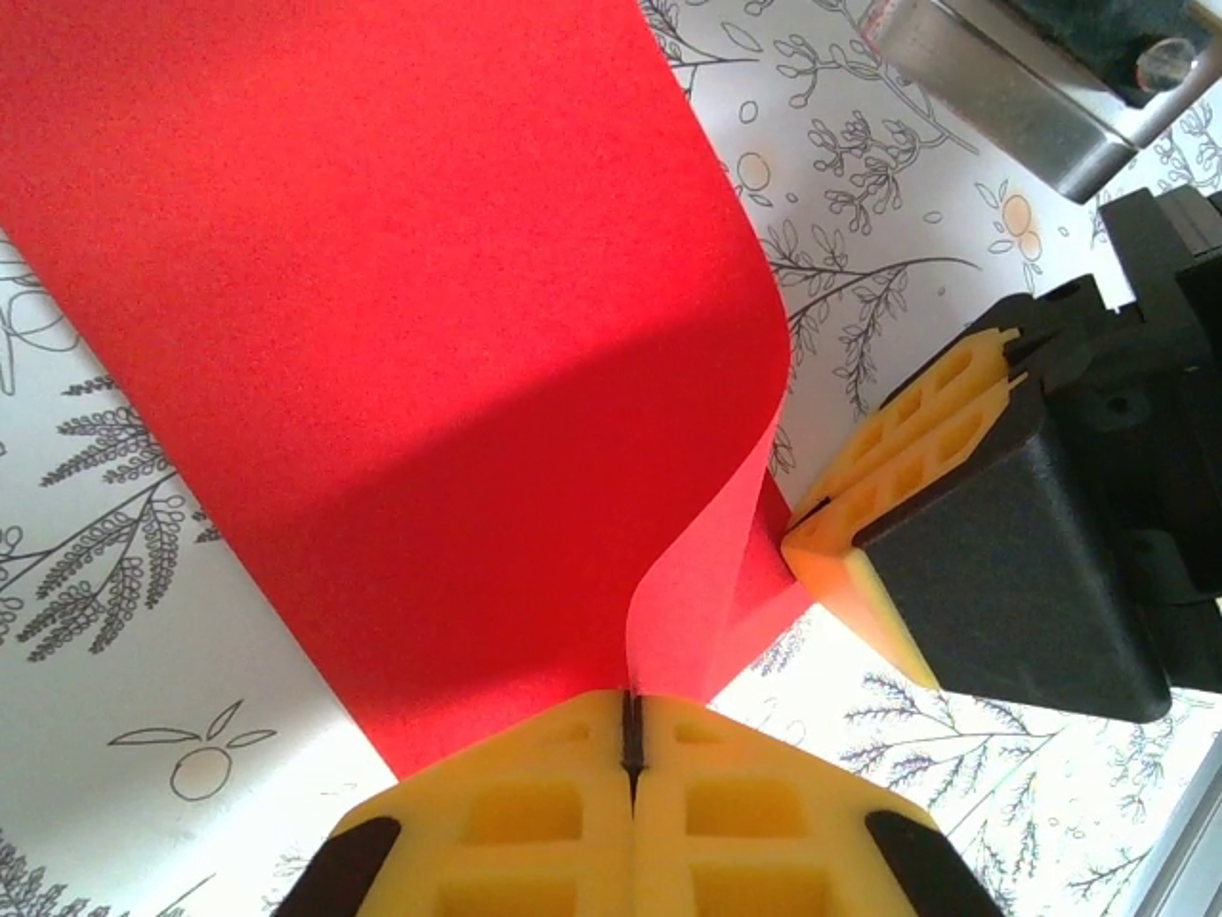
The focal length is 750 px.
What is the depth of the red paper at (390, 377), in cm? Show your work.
Actual size ~ 12.7 cm
Opposite edges: (128, 391), (788, 356)
Size in the image = sqrt((788 - 128)**2 + (391 - 356)**2) = 661 px
Distance from the camera = focal length * actual size / size in the image = 750 * 12.7 / 661 = 14.4 cm
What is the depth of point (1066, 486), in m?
0.109
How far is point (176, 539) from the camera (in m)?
0.116
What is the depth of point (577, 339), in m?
0.148
